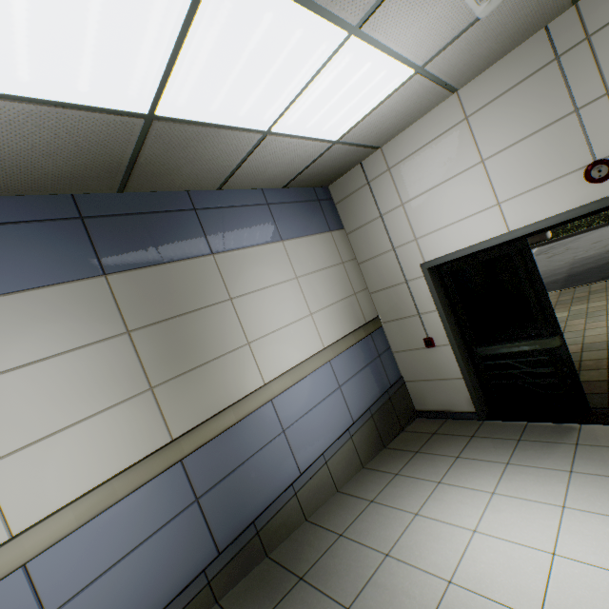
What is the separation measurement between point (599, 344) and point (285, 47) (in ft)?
19.8

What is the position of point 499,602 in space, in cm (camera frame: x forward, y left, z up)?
(183, -117, -179)

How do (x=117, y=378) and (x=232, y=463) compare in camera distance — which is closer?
(x=117, y=378)

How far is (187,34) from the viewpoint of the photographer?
1559 millimetres

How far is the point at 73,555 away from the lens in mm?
1987

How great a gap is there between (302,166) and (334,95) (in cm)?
114

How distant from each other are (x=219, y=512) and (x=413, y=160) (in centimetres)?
432

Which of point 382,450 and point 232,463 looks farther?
point 382,450

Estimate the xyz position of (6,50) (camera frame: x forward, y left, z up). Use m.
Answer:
(1.31, 1.28, 1.09)

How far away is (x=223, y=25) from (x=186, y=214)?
70.3 inches

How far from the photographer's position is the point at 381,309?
475 cm

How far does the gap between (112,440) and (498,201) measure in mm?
4279

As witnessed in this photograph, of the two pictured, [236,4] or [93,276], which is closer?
[236,4]

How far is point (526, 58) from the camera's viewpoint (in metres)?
2.87

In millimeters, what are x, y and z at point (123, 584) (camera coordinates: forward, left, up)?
(2109, 1256, -1941)

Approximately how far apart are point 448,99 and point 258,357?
11.6 feet

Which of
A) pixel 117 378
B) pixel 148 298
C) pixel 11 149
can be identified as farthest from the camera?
pixel 148 298

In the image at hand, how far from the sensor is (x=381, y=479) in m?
3.45

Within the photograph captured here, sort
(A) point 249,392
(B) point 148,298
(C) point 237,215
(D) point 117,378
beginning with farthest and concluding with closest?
(C) point 237,215
(A) point 249,392
(B) point 148,298
(D) point 117,378

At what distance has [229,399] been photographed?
2920mm

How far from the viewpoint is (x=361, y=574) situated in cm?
230

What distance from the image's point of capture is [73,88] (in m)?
1.59

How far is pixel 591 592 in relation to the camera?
1.74 m
